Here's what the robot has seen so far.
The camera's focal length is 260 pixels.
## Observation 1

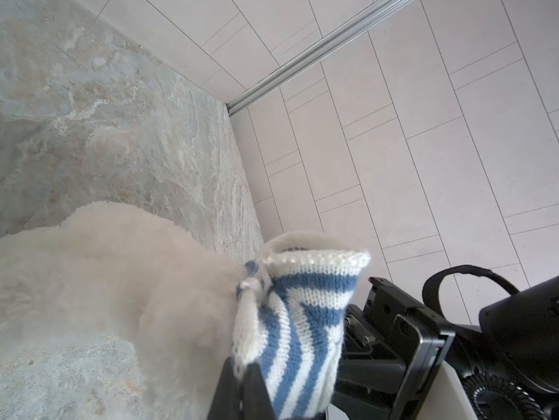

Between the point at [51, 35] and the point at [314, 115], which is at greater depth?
point at [314, 115]
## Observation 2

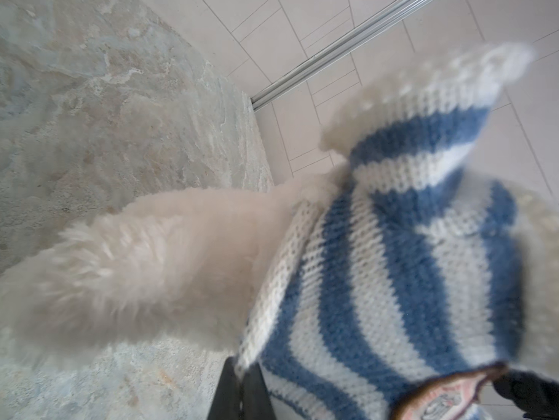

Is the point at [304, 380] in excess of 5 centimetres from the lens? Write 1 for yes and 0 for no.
1
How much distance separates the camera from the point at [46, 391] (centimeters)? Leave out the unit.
16.6
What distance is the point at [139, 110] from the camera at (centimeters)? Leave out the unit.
35.8
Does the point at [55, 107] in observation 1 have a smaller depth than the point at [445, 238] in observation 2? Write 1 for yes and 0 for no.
0
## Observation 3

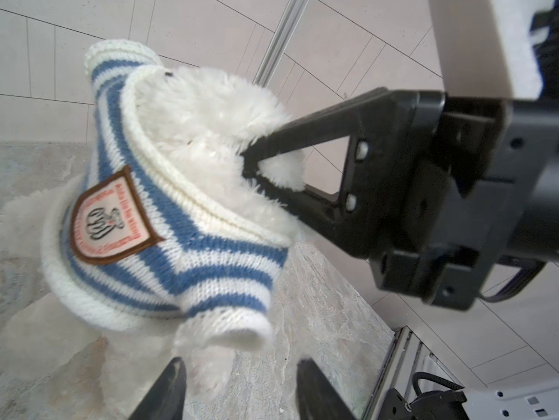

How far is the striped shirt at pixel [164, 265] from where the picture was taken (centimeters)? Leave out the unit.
10.1
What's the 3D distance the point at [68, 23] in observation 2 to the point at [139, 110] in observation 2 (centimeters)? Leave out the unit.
11.7
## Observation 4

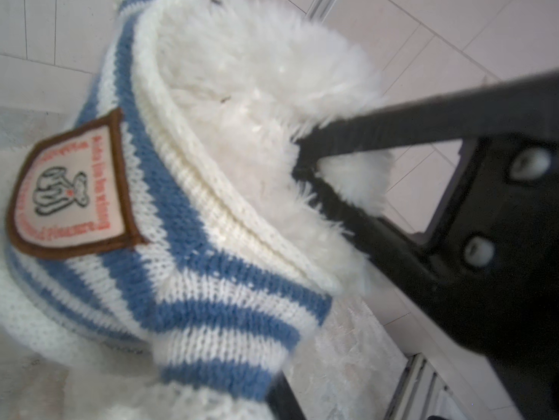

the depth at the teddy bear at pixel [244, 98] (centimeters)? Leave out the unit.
7.9
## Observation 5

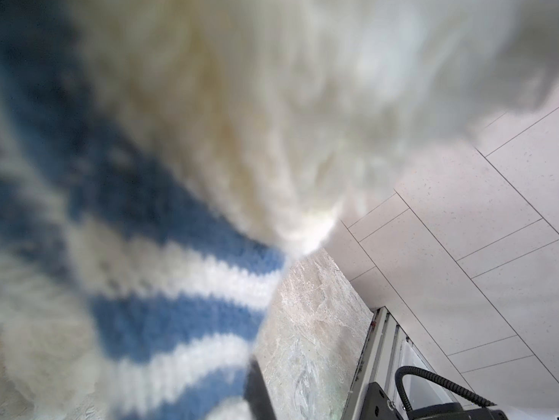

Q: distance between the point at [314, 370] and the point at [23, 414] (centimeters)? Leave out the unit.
32.1
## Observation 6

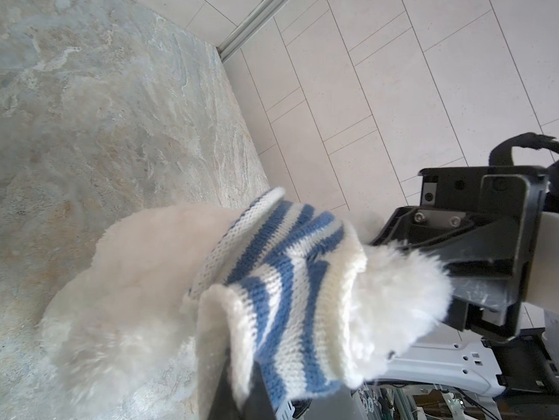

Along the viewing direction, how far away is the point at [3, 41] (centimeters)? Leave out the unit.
26.8
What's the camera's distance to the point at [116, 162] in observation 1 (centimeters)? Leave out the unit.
38.0
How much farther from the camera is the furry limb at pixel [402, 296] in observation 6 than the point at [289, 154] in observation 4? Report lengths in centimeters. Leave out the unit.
3.0
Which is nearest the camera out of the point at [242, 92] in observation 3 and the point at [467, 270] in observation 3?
point at [467, 270] in observation 3
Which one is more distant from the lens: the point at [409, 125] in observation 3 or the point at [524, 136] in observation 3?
point at [409, 125] in observation 3
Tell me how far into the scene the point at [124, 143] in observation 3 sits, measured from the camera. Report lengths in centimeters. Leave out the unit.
10.8
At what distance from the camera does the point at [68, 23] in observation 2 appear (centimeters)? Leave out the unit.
29.1
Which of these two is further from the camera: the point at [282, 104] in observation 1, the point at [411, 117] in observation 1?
point at [282, 104] in observation 1
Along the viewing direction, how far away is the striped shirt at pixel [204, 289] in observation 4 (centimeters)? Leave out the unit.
5.8
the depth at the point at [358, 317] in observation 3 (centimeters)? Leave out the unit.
62.0
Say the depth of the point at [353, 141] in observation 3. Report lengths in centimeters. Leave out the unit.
11.9
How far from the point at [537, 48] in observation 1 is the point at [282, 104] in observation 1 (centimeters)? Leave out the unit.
56.2
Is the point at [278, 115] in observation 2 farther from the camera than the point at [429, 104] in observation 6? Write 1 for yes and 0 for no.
1
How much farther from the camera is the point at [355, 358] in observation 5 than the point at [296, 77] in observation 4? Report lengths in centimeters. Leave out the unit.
35.6
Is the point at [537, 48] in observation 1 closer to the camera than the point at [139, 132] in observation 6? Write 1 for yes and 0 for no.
0
